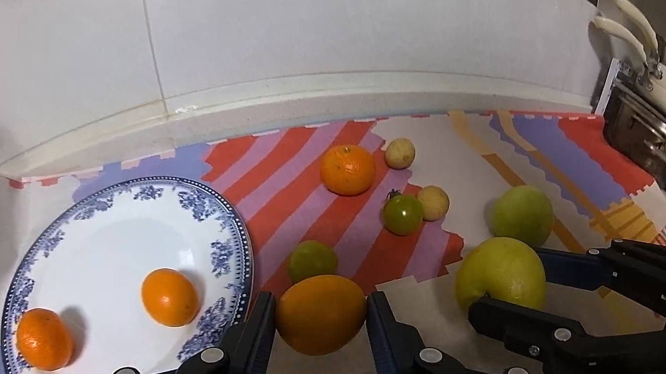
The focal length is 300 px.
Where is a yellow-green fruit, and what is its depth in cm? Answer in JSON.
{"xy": [504, 269], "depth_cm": 12.1}
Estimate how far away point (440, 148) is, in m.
0.288
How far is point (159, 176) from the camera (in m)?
0.238
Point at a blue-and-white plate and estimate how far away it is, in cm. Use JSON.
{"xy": [86, 269], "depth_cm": 17.6}
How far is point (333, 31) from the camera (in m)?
0.248
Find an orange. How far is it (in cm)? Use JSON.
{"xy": [347, 165], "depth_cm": 21.9}
